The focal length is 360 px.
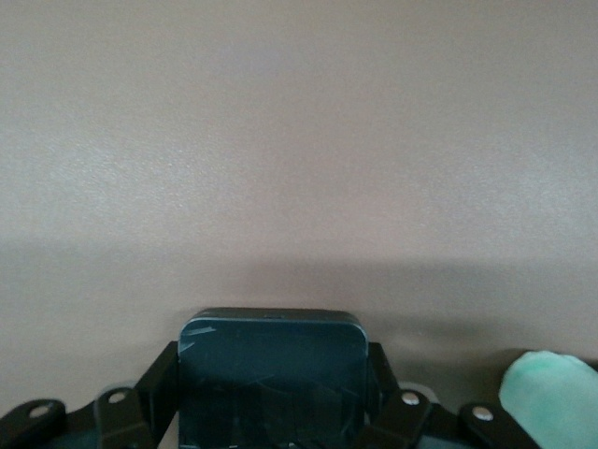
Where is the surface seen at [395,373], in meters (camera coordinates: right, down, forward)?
(0.042, 0.065, 0.159)

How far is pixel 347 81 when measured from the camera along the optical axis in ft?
0.521

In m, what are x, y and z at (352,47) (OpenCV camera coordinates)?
(0.023, -0.079, 0.159)

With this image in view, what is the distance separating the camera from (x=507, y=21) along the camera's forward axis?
162 mm

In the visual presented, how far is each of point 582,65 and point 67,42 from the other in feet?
0.750

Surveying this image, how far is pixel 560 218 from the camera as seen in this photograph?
0.530 ft

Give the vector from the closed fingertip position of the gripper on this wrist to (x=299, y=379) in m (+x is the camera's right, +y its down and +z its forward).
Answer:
(0.010, 0.000, -0.024)

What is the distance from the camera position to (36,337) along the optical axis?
15.2 cm

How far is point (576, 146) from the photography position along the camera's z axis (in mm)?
162

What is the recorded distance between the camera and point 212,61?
0.157m

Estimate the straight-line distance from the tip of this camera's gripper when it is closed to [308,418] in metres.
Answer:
0.032

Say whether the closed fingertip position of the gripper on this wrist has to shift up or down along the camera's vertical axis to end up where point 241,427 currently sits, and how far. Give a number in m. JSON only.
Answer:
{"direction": "down", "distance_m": 0.018}

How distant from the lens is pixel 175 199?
0.155m

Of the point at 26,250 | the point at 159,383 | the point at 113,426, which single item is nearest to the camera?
the point at 113,426

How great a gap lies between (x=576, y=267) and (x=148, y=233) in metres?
0.190

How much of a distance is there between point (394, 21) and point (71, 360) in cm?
20.4

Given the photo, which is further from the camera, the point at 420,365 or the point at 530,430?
the point at 420,365

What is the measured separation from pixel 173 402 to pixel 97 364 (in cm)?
4.1

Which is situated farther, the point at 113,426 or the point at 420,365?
the point at 420,365

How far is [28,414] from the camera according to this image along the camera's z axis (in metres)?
0.100

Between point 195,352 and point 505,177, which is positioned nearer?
point 195,352

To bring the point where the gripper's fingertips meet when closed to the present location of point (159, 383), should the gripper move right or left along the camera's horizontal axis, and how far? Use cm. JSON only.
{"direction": "left", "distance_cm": 3.8}

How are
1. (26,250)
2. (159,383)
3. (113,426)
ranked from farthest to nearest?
1. (26,250)
2. (159,383)
3. (113,426)

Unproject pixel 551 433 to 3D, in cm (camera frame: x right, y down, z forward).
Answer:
(8.7, 7.2, 12.4)

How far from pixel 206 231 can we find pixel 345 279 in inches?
2.49

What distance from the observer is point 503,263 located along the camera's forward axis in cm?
16.0
